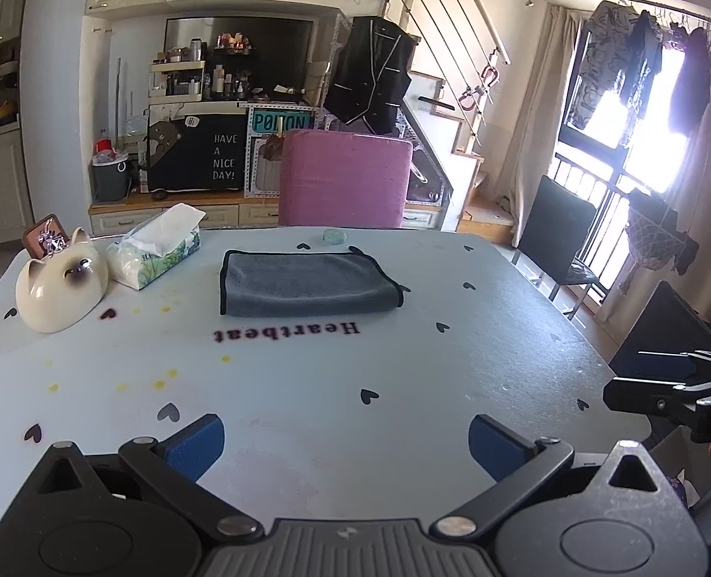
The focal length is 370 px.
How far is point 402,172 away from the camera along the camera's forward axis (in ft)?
7.170

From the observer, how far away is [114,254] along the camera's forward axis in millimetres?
533

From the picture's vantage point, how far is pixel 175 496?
2.50 inches

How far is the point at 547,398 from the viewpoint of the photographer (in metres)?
0.522

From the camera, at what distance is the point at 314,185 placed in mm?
2011

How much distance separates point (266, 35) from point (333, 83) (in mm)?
688

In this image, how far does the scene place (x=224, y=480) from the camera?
0.335 m

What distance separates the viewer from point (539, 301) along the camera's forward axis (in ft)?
2.550

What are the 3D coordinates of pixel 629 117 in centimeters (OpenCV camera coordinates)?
(192.8, -128.0, 188.4)

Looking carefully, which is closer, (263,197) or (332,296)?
(332,296)

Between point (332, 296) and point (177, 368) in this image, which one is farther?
point (332, 296)

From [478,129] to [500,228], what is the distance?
0.849m

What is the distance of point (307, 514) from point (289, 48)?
8.522 feet

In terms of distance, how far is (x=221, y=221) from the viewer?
87.58 inches

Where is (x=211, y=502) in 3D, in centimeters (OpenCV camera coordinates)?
(-3.0, 4.4, 6.4)

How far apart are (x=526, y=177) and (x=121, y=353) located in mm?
3170

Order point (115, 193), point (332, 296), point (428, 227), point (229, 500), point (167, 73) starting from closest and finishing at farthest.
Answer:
point (229, 500) < point (332, 296) < point (167, 73) < point (115, 193) < point (428, 227)

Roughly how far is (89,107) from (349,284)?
2.184m

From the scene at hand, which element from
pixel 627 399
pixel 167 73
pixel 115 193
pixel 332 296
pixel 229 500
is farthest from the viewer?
pixel 115 193

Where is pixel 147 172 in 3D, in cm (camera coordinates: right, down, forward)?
(-127.0, -75.9, 196.6)

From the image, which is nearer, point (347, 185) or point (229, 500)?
point (229, 500)

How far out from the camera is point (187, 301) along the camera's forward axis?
563 millimetres

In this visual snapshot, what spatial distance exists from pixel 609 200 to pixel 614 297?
2.493ft
